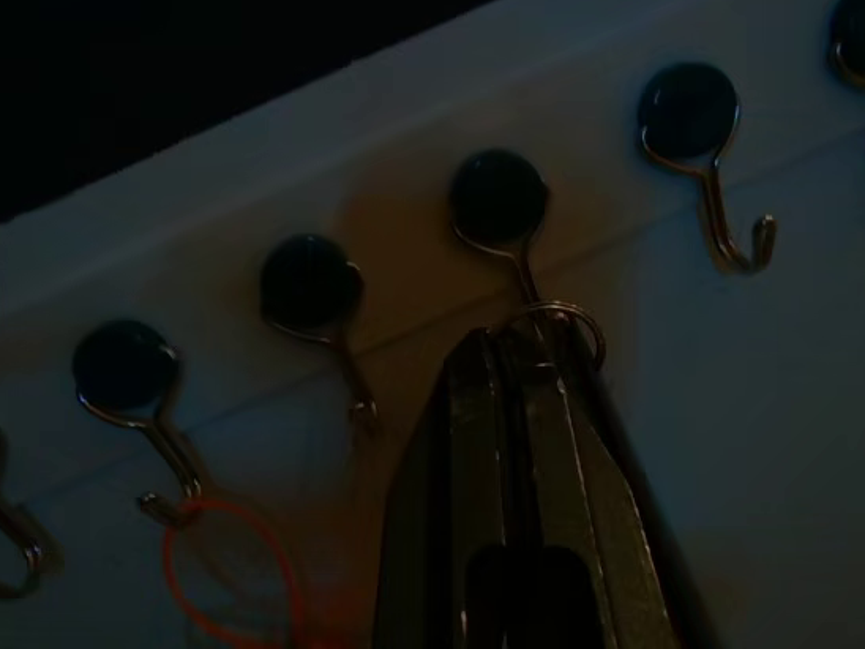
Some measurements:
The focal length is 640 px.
**To crop the wall hook near (690, 108) out of the photo while keeping the black round knob near (125, 368), which edge should you trim from: bottom or top?**
top

**If a banner gradually covered the image from the bottom up, which of the wall hook near (690, 108) or the black round knob near (125, 368) would be hidden first?**
the black round knob

**To widen the gap between the wall hook near (690, 108) and the black round knob near (125, 368) by moving only the wall hook near (690, 108), should it be shoved right or left in the image?**
right

**Would a gripper entering from the right border of the photo reach the wall hook near (690, 108) sooner than one entering from the left border?**
yes

